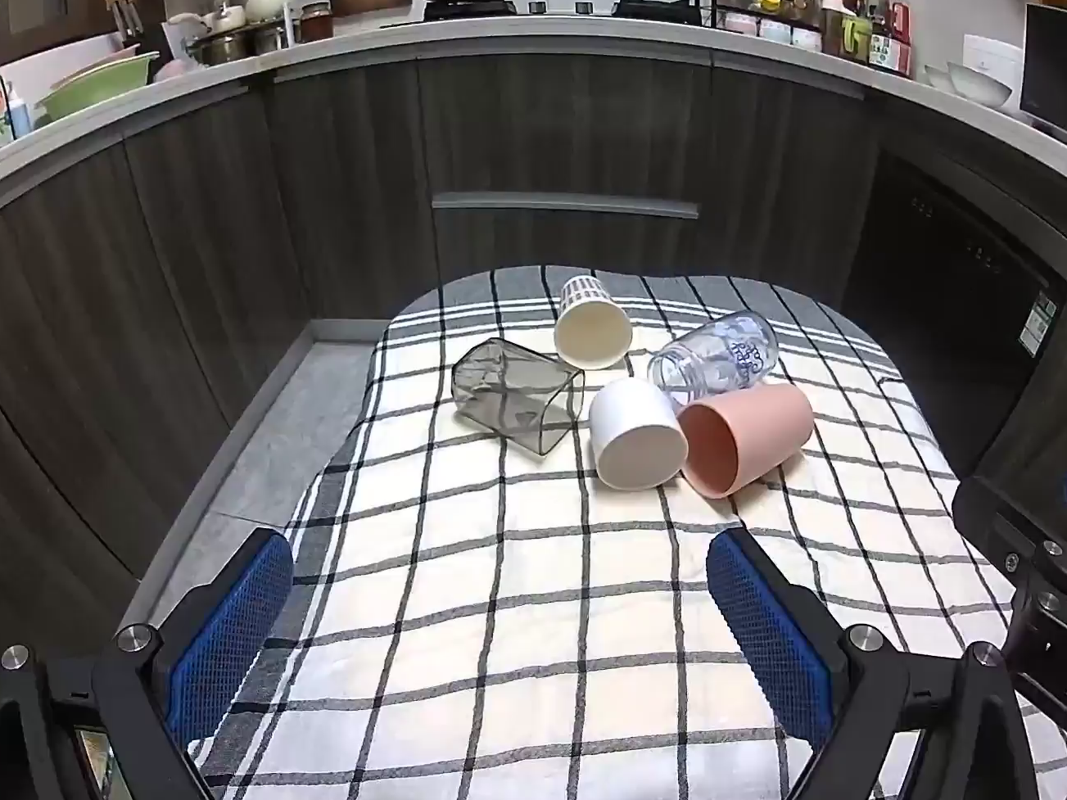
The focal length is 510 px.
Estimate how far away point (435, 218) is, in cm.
110.5
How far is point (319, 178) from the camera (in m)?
1.07
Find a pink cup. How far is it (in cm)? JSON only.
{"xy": [739, 434], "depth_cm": 31.8}
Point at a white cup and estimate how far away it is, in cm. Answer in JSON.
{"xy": [639, 445], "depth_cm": 34.2}
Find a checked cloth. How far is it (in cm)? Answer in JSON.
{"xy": [498, 685], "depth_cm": 25.9}
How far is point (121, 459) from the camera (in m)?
0.67
